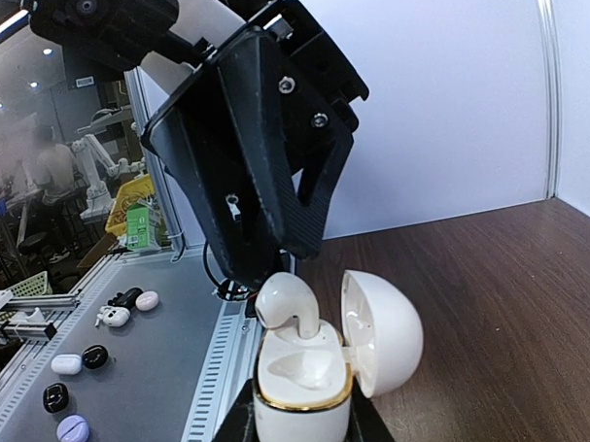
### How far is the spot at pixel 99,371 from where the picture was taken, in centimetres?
43.0 cm.

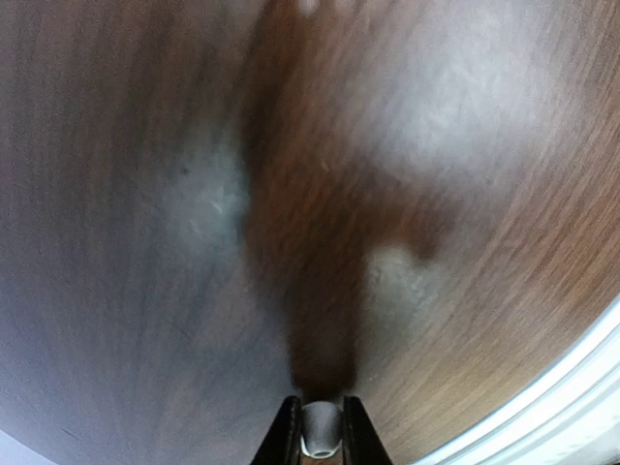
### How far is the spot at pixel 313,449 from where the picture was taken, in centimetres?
8.1 cm.

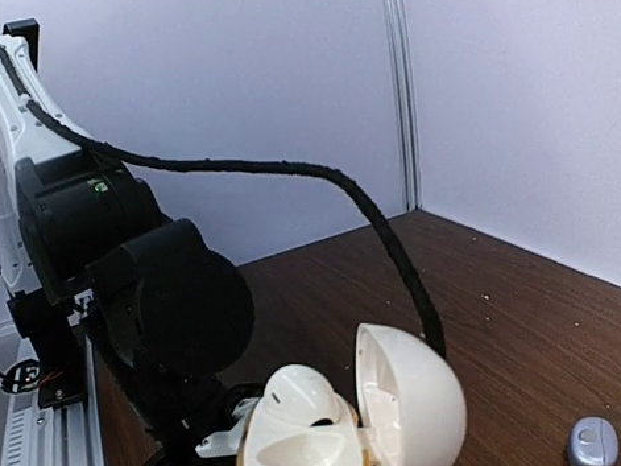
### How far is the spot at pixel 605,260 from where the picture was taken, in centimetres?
60.1 cm.

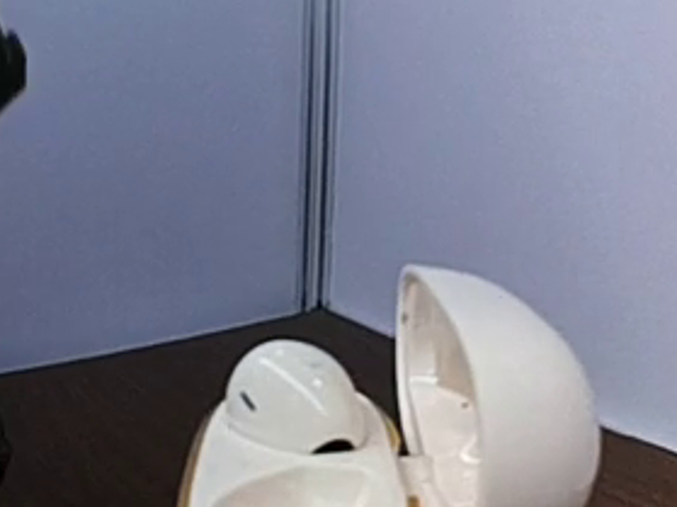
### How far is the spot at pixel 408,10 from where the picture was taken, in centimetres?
87.9 cm.

